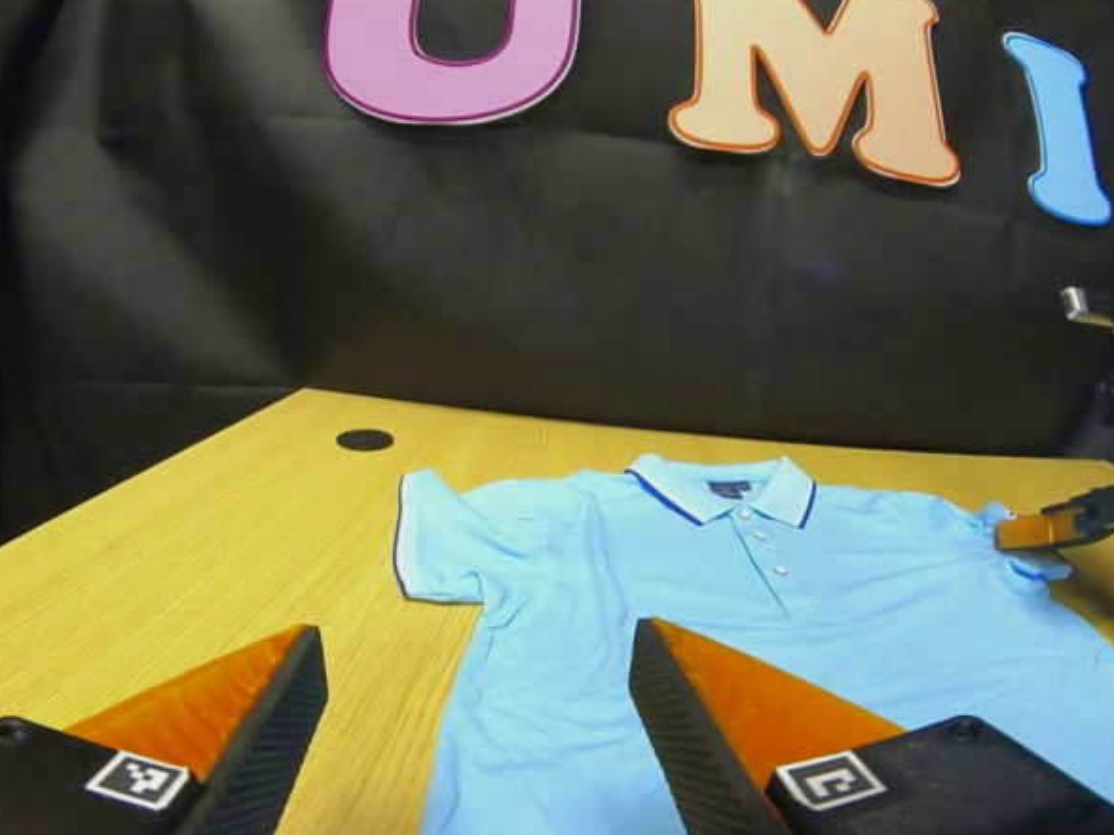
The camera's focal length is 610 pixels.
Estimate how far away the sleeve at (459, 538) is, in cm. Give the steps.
Actual size ~ 9.1 cm
Edges: (395, 532), (537, 546)
Apparent size = sqrt((537 - 395)**2 + (546 - 532)**2) = 143 px
Depth = focal length * actual size / apparent size = 610 * 9.1 / 143 = 38.8 cm
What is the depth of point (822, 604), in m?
0.31
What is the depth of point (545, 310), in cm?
58.9
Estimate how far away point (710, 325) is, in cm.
56.9
